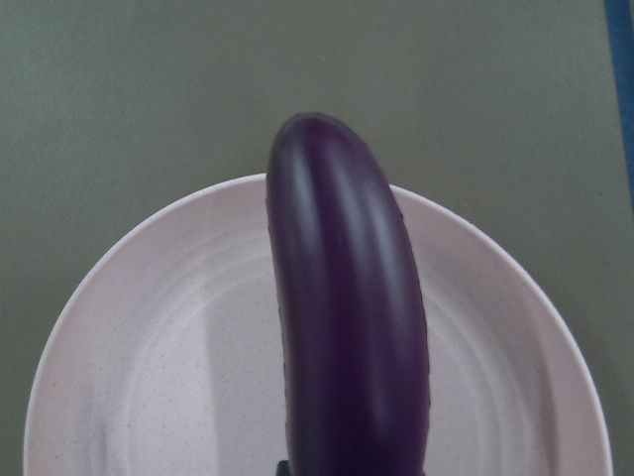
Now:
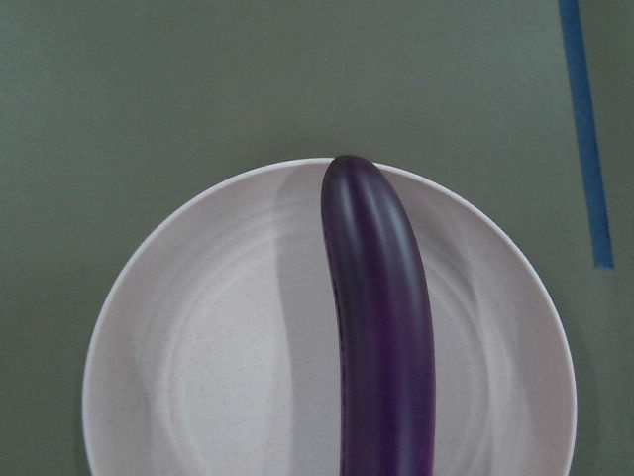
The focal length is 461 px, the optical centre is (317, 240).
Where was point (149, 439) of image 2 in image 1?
out of view
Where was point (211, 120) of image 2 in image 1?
[190, 127]
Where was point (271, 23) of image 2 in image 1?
out of view
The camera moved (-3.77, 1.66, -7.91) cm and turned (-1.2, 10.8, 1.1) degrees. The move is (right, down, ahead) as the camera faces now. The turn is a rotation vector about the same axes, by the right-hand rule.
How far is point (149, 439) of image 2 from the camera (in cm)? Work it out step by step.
Same point in image 1: out of view, so can't triangulate
Estimated depth ≈ 24.8 cm
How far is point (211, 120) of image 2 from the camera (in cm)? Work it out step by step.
Same point in image 1: (190, 127)
Lens distortion: small
Corrected for the turn = (190, 127) rotated by (1.2, -10.8, -1.1) degrees = (87, 111)
Parallax in x = 87 - 211 = -124 px
Pixels from centre = 87 - 317 = -230 px
Depth = (focal length * move right - pixels from centre * move ahead) / parallax = (461 * (-3.77) - (-230) * (-7.91)) / (-124) = (-1737.97 - 1819.3) / (-124) = -3557.27 / (-124) = 28.7 cm
